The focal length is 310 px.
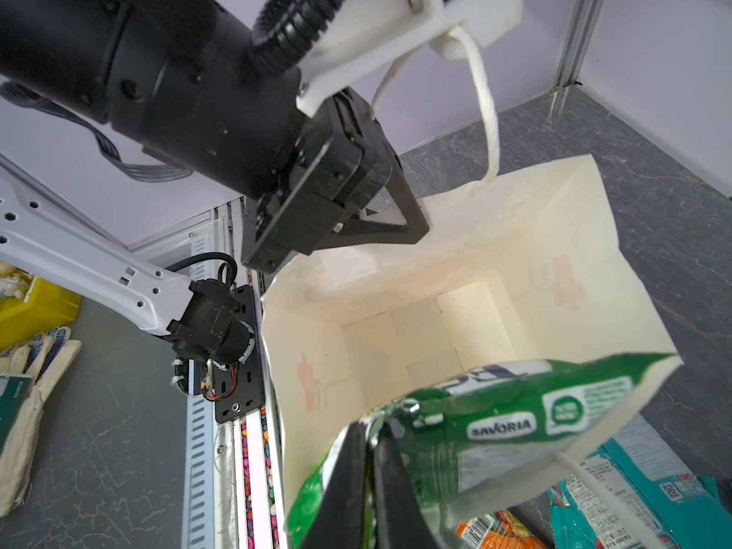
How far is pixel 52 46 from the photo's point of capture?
0.090 m

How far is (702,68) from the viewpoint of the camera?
1.441ft

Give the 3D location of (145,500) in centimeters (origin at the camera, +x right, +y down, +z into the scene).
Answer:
(-28.9, 27.6, 41.4)

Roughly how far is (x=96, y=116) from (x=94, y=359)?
0.602m

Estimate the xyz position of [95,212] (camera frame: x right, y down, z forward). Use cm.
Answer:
(-51.5, -11.1, 58.4)

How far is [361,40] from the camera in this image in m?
0.109

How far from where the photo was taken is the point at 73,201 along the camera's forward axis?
0.556 meters

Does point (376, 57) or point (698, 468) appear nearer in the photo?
point (376, 57)

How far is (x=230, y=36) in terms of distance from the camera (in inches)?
4.22

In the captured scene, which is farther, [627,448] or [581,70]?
[581,70]

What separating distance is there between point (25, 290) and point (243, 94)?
846 millimetres

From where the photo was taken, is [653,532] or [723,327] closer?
[653,532]

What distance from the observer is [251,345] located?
0.479 meters

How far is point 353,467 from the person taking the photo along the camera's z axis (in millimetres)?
75

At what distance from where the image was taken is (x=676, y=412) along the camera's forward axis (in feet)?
1.111

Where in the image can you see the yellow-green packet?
(492, 417)

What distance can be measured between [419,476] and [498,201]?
0.552 feet

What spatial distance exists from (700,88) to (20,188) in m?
0.840
